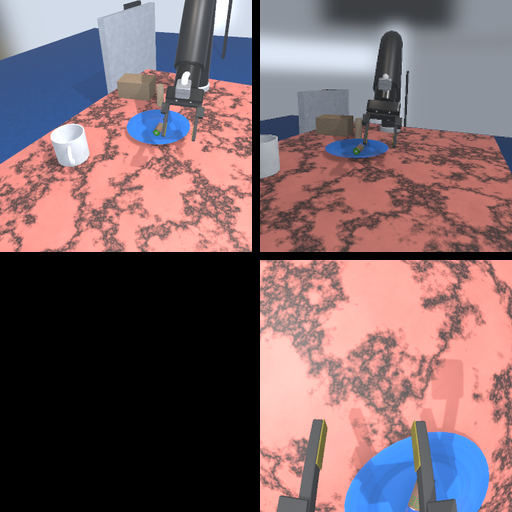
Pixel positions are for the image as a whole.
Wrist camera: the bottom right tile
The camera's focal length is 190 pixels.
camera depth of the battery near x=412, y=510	7.2 in
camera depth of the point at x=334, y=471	7.5 in
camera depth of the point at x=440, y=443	7.6 in
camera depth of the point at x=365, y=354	7.5 in
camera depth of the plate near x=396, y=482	7.8 in
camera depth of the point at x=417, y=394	7.9 in
